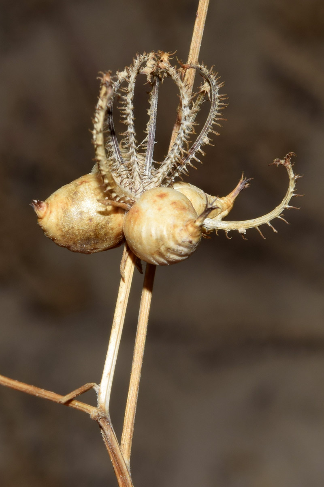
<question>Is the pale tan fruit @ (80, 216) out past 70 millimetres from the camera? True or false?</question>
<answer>false</answer>
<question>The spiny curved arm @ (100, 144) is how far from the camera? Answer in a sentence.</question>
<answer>That's 49 millimetres.</answer>
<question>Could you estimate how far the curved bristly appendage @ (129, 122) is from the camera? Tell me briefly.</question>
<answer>Looks like 54 millimetres.</answer>
